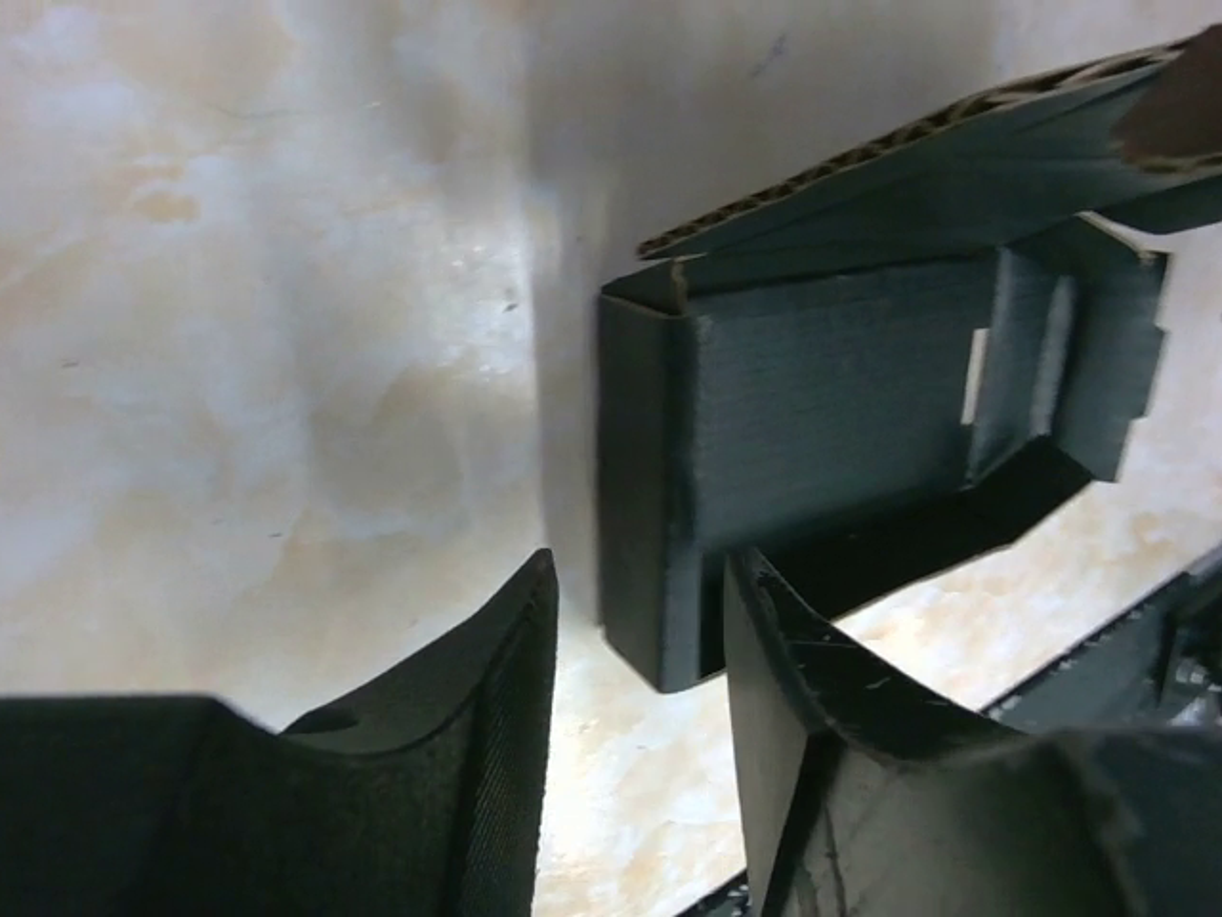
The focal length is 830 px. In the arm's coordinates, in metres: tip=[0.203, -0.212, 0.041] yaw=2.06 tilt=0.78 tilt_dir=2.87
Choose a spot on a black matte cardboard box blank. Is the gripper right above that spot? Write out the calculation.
Black matte cardboard box blank: at (883, 335)
Spot straight below the gripper: (563, 511)
Gap right in the image ≈ 0.087 m
Gap up in the image ≈ 0.030 m
Image right, in the arm's axes = (cos(yaw), sin(yaw)) = (cos(2.06), sin(2.06)) = (-0.470, 0.883)
Image up, in the arm's axes = (-sin(yaw), cos(yaw)) = (-0.883, -0.470)
Move = gap right × image right + gap up × image up = 0.087 × (-0.470, 0.883) + 0.030 × (-0.883, -0.470) = (-0.067, 0.063) m
Goal = tip + move = (0.203, -0.212) + (-0.067, 0.063) = (0.136, -0.149) m
Distance to move = √((-0.067)² + 0.063²) = 0.092 m
Lined up (within 0.02 m)? 0.092 ≥ 0.02, so no
